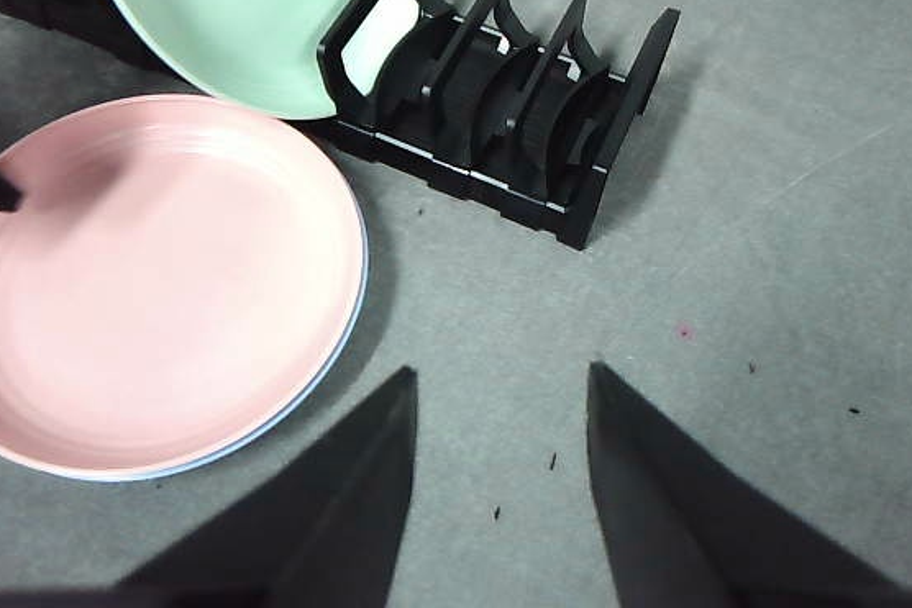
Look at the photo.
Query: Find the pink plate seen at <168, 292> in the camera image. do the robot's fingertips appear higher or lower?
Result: Lower.
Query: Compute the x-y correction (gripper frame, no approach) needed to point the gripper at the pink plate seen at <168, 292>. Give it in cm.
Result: 17.0 centimeters left; 10.3 centimeters down.
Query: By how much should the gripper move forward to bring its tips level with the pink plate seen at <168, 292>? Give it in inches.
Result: 9.2 inches.
